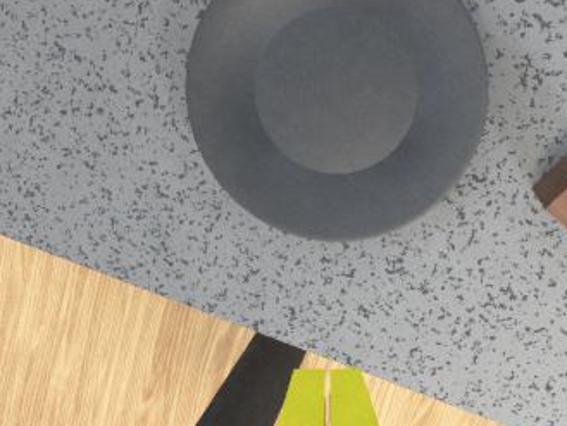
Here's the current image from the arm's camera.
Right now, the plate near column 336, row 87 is 23.1 cm from the gripper tips.
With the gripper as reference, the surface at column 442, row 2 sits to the right.
